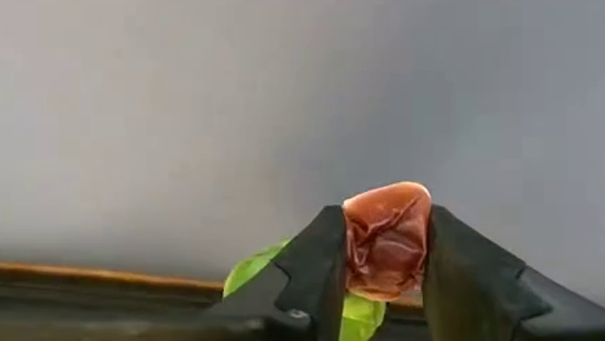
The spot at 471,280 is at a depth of 2.7 inches.
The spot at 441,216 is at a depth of 3.7 inches.
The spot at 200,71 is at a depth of 5.5 inches.
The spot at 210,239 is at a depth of 7.2 inches.
